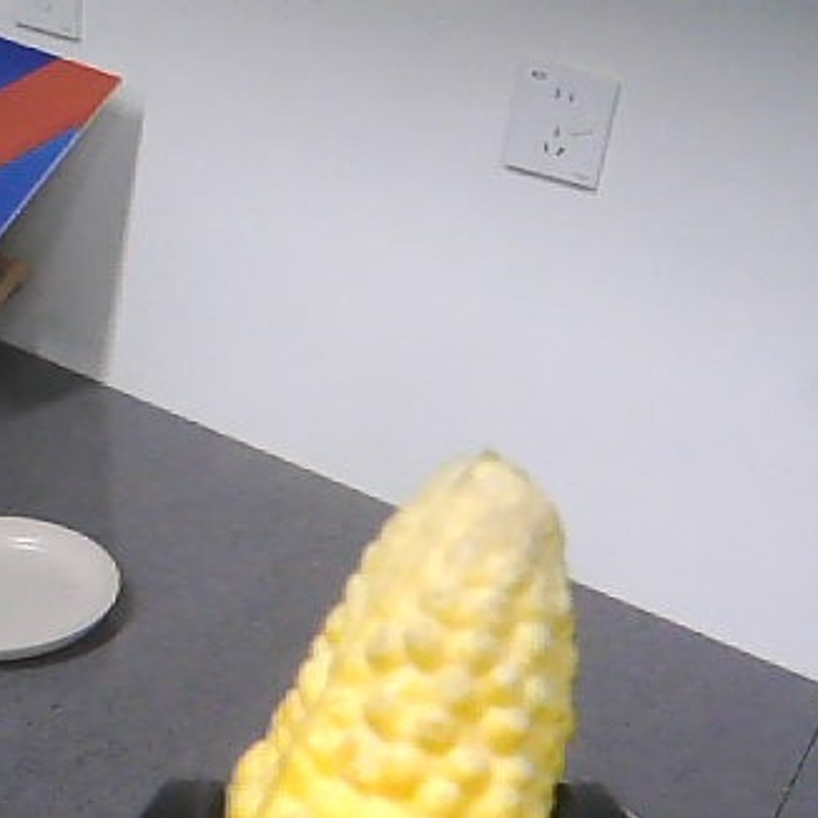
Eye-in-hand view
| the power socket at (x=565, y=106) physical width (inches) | 3.5 |
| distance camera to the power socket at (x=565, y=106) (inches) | 40.8 |
